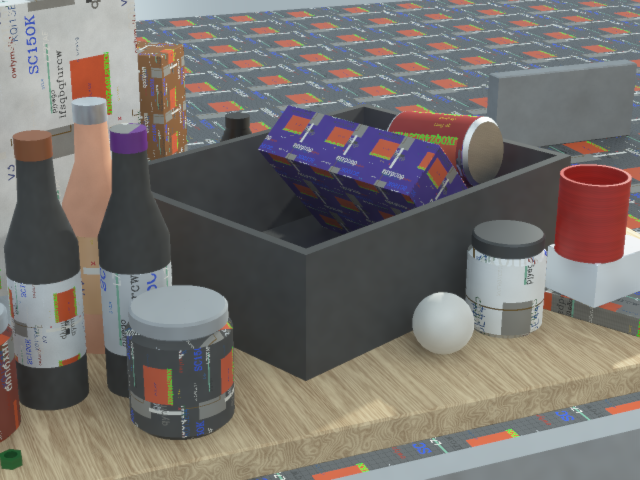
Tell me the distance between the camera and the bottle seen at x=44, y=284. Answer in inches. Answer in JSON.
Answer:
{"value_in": 38.3}
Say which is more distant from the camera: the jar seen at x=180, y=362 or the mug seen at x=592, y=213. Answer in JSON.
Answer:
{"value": "mug"}
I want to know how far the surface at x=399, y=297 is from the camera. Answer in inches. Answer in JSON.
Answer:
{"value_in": 44.6}
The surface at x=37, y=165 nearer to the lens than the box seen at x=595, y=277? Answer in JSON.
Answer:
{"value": true}
